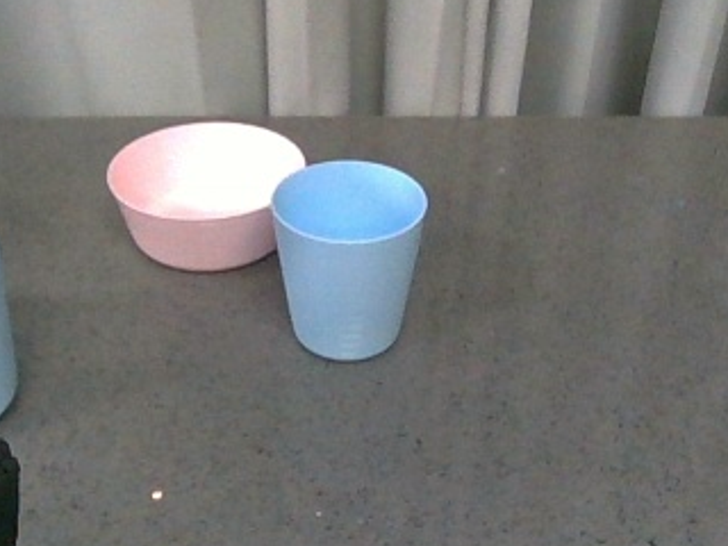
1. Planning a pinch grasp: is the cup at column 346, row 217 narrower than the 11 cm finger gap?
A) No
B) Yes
B) Yes
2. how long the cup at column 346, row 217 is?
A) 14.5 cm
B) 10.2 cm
B) 10.2 cm
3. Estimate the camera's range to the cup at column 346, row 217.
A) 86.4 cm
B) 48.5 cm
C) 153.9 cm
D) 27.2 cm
B) 48.5 cm
